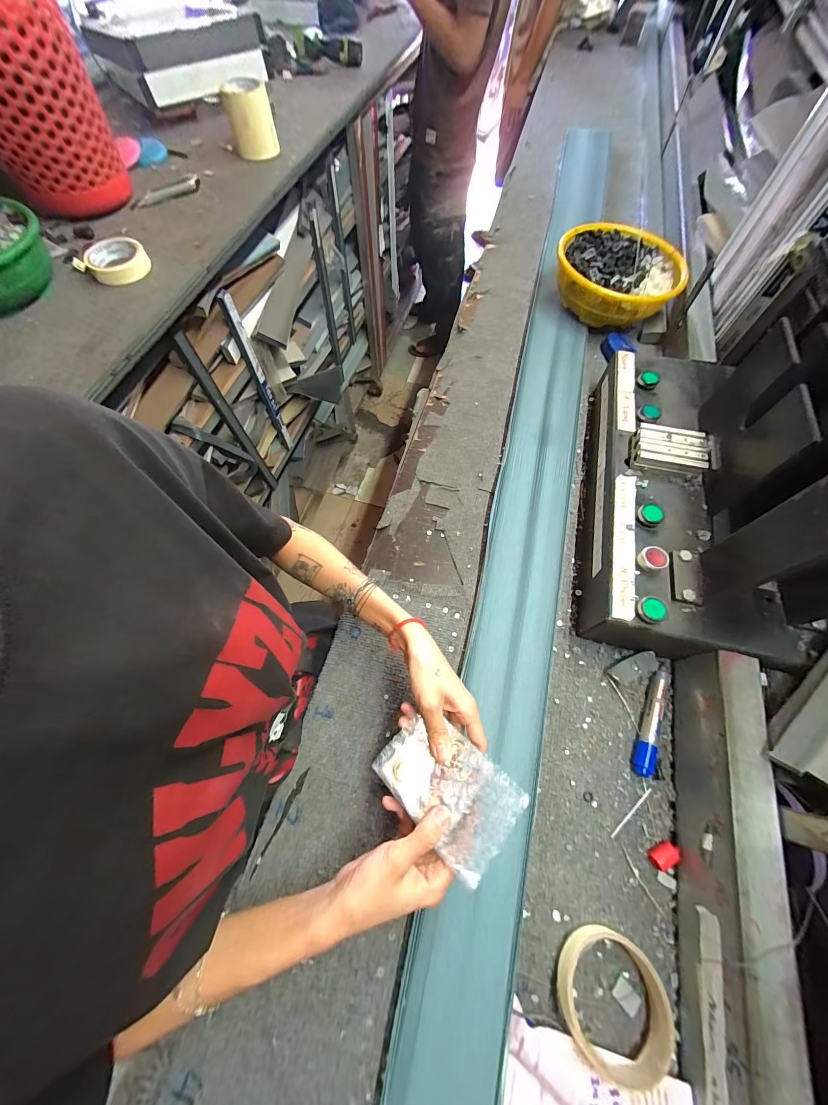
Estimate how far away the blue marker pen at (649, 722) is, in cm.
39.9
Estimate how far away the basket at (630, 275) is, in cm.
67.9
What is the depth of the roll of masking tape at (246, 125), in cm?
78.3
